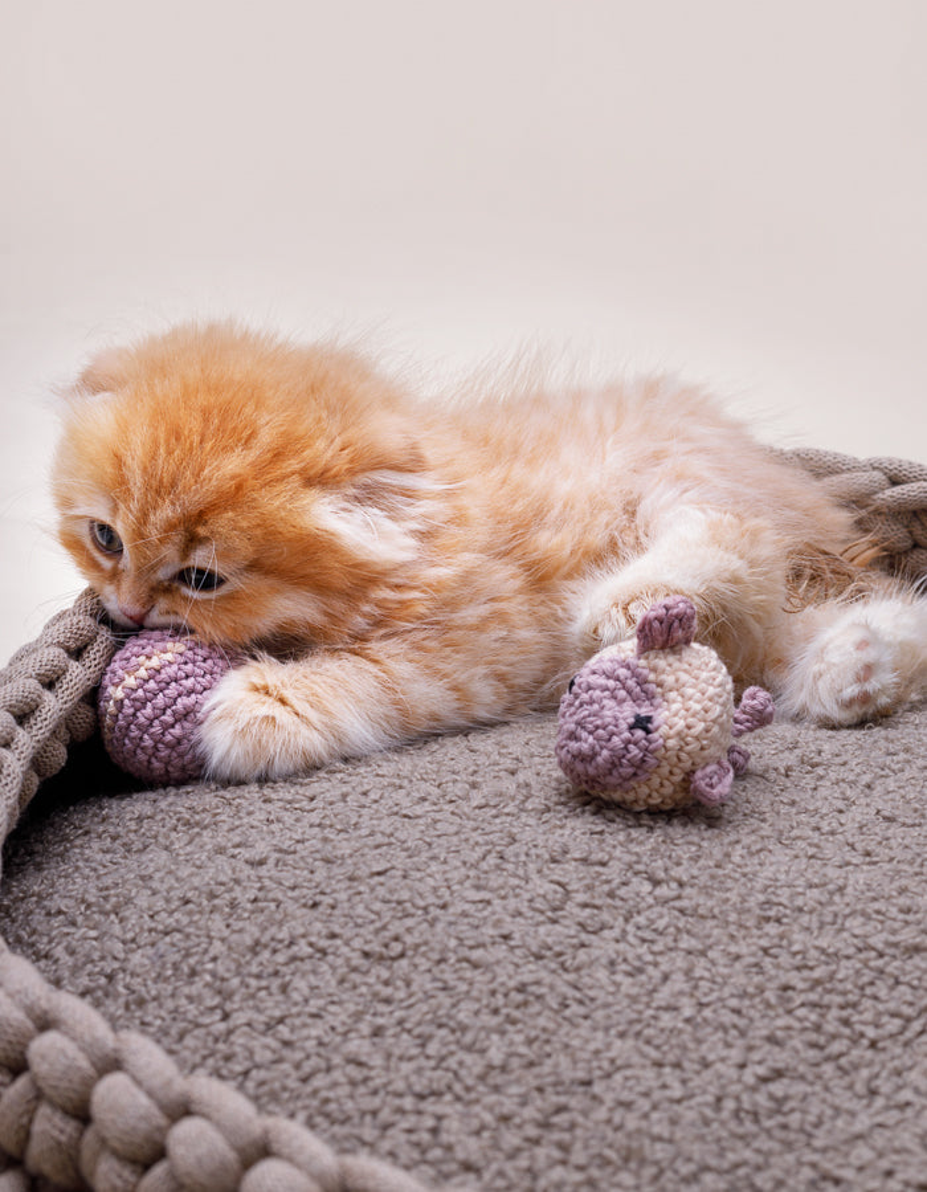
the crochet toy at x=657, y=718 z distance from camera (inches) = 15
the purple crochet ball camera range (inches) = 16
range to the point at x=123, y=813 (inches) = 16
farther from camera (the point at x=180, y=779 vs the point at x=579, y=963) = point at x=180, y=779
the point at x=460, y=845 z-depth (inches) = 15
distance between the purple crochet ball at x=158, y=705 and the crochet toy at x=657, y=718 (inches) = 5
